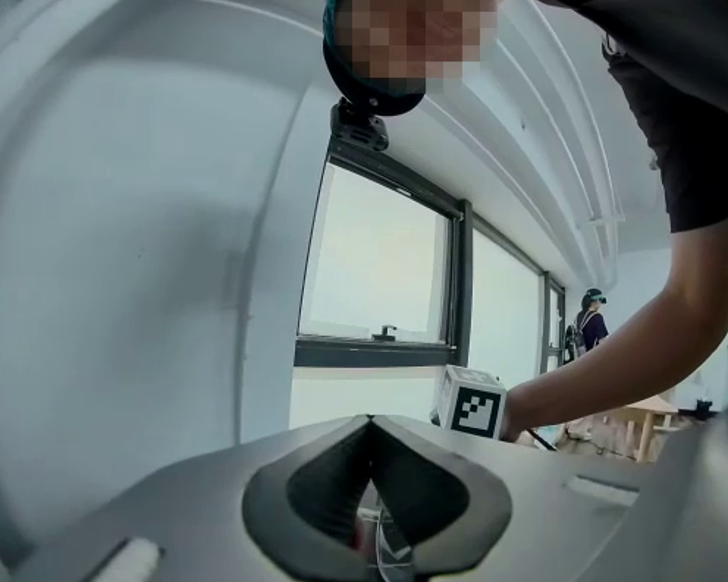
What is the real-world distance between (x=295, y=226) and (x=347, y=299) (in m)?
0.488

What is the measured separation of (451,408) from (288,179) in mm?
491

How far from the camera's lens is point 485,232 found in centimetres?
140.4

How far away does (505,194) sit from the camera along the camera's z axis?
105.4cm

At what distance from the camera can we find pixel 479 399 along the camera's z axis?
21.5 centimetres

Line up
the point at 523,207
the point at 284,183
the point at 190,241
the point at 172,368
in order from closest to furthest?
the point at 172,368
the point at 190,241
the point at 284,183
the point at 523,207

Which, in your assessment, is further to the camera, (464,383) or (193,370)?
(193,370)

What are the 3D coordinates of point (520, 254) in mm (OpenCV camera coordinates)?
(1346, -340, 1671)

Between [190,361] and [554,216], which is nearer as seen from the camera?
[190,361]

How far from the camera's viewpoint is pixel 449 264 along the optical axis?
1154mm

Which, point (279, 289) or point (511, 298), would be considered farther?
point (511, 298)

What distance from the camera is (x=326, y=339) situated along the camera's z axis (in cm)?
75.8

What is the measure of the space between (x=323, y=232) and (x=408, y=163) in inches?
22.40

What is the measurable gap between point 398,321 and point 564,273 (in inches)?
91.34

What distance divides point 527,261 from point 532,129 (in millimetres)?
1308

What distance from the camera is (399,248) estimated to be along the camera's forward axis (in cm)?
102.8

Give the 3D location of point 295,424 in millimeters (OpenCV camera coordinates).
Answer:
(-255, 488, 709)

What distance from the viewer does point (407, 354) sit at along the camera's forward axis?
925 millimetres

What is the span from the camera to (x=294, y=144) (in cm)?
43.7

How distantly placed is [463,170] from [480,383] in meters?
1.085

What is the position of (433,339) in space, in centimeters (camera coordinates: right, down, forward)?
(36.4, 25.1, 110.0)

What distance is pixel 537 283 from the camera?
1.991 meters

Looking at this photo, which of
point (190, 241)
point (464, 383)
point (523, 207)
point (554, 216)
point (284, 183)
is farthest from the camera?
point (554, 216)
